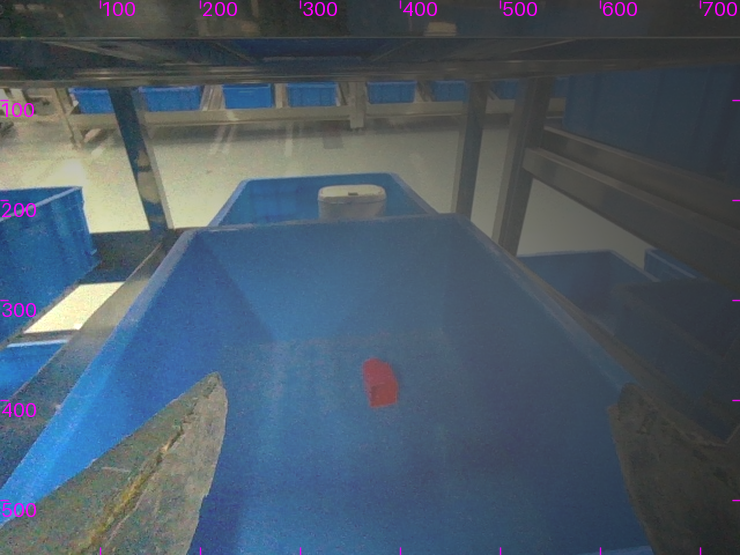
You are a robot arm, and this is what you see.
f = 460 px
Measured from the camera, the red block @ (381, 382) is 52.0 cm away.
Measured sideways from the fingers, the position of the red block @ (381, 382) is 1.2 cm left.
